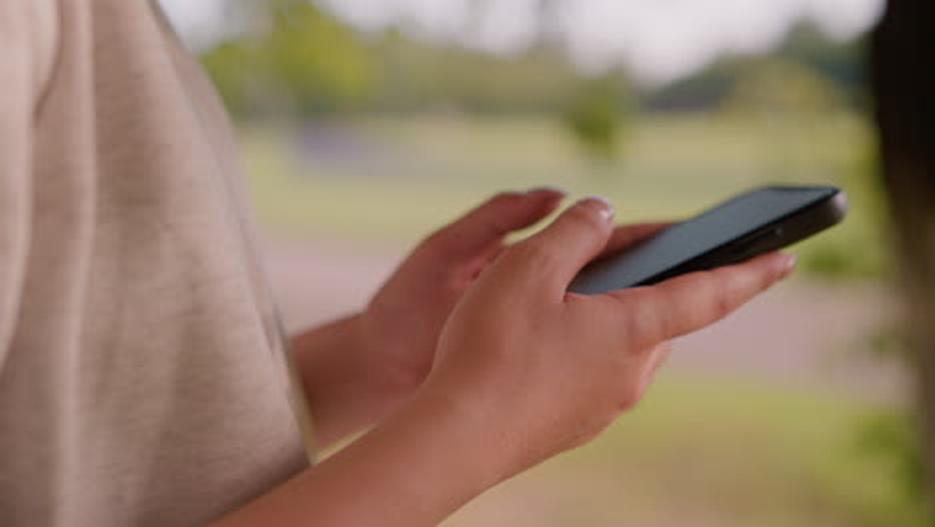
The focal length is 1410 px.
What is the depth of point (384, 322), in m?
0.705
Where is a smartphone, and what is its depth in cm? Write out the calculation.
Position in the image: (720, 236)
Opposite edges: (570, 288), (846, 196)
Apparent size = sqrt((846 - 570)^2 + (288 - 196)^2) = 291 px
True size ≈ 12.5 cm
Distance from the camera = focal length * true size / apparent size = 1410 * 12.5 / 291 = 60.6 cm
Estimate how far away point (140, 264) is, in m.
0.527
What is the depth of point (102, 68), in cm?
53.5
